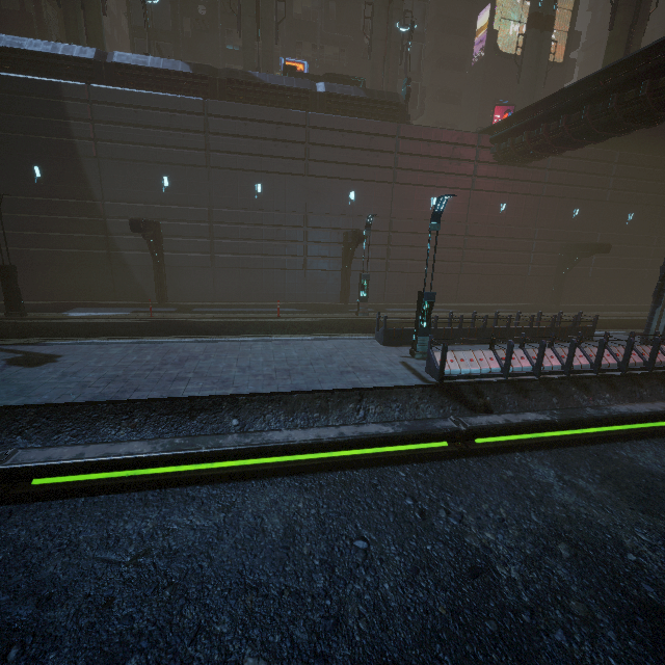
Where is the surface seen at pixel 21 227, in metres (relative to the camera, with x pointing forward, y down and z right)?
(18.98, -6.02, -17.77)

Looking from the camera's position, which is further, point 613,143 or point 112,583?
point 613,143

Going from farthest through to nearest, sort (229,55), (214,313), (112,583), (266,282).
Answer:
(229,55)
(266,282)
(214,313)
(112,583)

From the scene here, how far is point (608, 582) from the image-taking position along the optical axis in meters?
5.34

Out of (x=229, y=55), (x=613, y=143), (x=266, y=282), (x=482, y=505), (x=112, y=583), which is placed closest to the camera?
(x=112, y=583)

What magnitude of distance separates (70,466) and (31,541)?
130 centimetres

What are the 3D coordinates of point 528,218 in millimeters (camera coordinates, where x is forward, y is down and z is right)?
(25672, -8785, 15122)

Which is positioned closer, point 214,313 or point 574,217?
point 214,313

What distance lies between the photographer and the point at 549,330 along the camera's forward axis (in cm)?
1552

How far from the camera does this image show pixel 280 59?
28875 mm

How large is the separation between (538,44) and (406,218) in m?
19.2

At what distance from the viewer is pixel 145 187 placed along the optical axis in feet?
65.4

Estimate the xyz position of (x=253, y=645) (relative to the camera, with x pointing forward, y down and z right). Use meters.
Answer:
(4.30, 4.05, -1.03)

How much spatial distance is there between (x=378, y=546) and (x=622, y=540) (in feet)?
15.0

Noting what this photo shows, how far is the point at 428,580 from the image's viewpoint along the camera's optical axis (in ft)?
17.2

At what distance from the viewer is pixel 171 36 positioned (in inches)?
1019

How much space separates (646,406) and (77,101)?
29026mm

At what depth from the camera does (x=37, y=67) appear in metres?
17.8

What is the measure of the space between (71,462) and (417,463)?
7390 millimetres

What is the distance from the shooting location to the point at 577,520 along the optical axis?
657 cm

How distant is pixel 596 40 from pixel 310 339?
6931 centimetres

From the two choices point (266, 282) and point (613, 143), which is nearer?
point (266, 282)

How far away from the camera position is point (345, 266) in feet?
75.6
